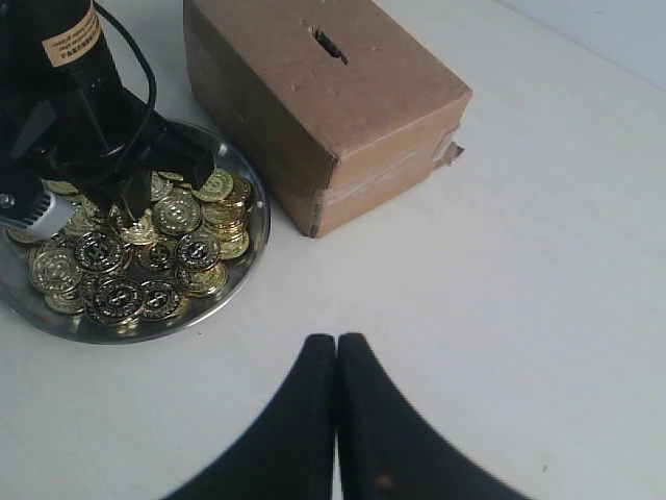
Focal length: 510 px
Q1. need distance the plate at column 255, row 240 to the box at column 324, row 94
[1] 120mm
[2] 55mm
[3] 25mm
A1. [1]

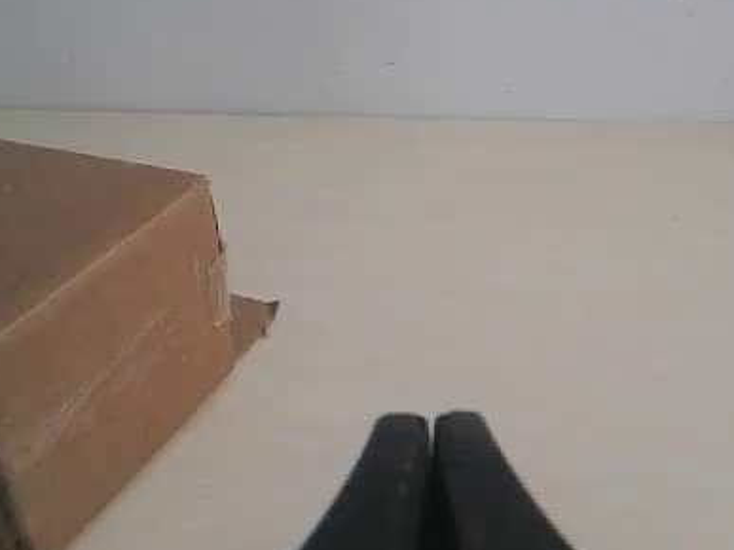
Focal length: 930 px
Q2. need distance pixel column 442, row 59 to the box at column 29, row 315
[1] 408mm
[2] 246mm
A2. [1]

